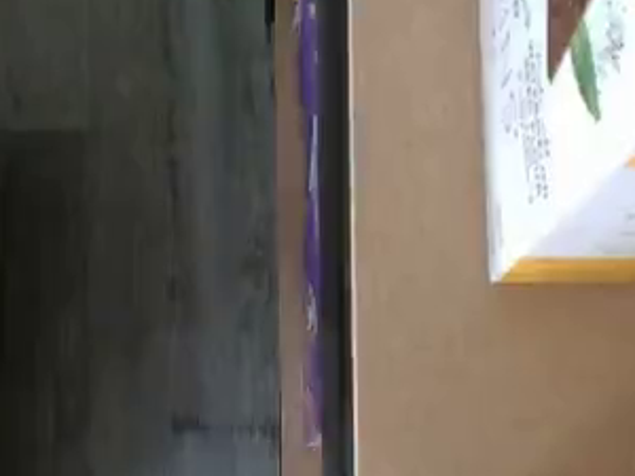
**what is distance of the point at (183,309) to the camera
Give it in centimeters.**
The point at (183,309) sits about 100.1 centimeters away.

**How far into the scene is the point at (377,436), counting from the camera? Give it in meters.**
Close to 0.265 meters.

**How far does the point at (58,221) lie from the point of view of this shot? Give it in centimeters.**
It's 101.2 centimeters away.

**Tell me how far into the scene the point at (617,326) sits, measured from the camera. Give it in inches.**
Roughly 10.7 inches.

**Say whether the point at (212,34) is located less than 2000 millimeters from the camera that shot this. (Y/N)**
Y

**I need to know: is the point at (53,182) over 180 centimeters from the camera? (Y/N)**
N

